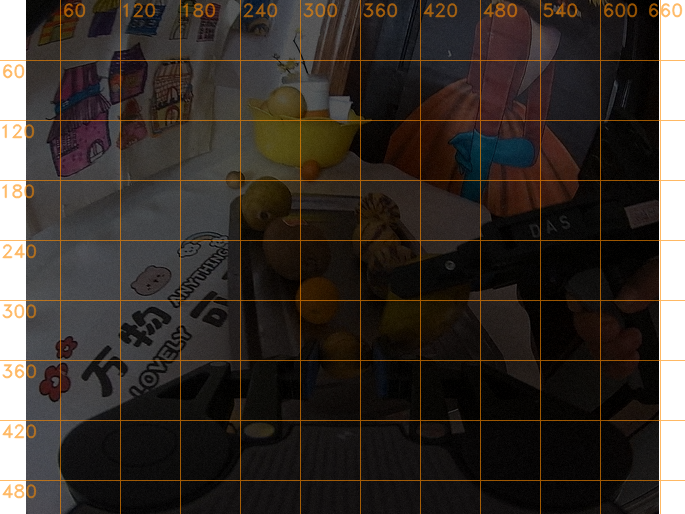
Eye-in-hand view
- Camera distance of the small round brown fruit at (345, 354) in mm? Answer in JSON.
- {"result_mm": 139}
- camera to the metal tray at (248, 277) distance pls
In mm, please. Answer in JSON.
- {"result_mm": 239}
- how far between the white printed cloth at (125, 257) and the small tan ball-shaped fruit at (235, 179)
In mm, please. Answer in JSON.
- {"result_mm": 190}
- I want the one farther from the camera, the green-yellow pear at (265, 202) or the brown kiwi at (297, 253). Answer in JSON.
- {"result": "green-yellow pear"}
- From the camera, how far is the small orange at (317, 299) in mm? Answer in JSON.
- {"result_mm": 206}
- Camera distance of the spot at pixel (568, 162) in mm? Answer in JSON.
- {"result_mm": 627}
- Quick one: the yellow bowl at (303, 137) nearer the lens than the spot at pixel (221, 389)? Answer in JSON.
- {"result": false}
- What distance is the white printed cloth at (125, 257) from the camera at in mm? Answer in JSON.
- {"result_mm": 224}
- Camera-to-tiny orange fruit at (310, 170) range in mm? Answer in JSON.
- {"result_mm": 426}
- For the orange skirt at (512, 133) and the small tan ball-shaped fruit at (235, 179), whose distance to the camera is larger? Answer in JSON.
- {"result": "orange skirt"}
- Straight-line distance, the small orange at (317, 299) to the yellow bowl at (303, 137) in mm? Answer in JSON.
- {"result_mm": 302}
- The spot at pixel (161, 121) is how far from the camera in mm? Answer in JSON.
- {"result_mm": 277}
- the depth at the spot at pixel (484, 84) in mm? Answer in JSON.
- {"result_mm": 587}
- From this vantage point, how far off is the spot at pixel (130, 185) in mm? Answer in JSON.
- {"result_mm": 266}
